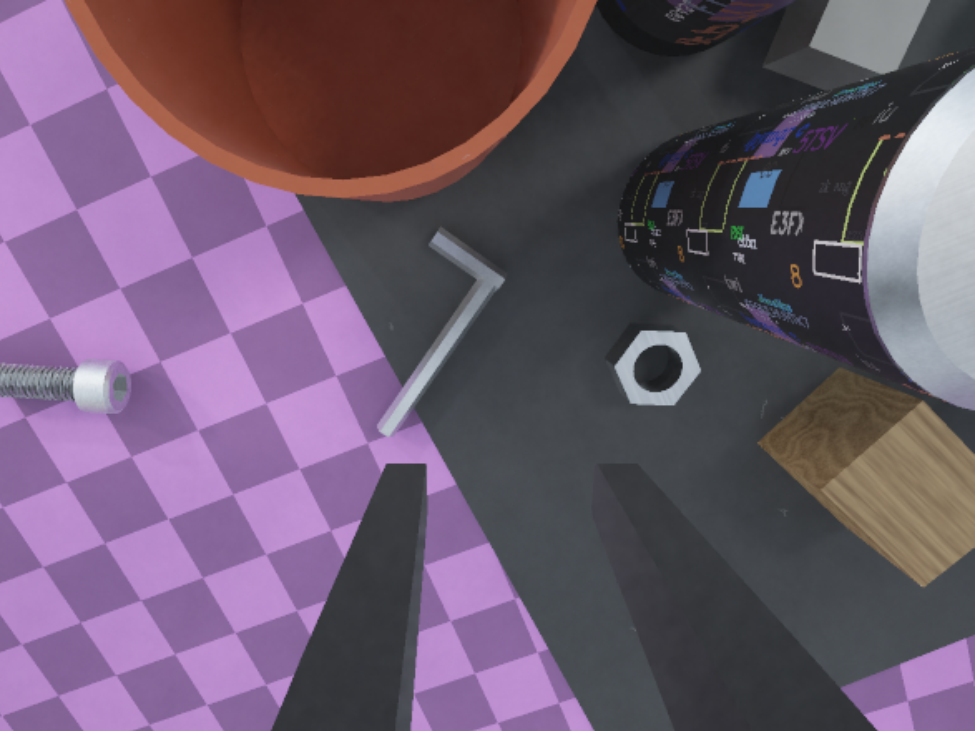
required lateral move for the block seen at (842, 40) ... right
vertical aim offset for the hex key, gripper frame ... up by 0.6 cm
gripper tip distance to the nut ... 12.6 cm
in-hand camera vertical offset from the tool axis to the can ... up by 4.7 cm
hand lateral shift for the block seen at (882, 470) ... right by 12.3 cm
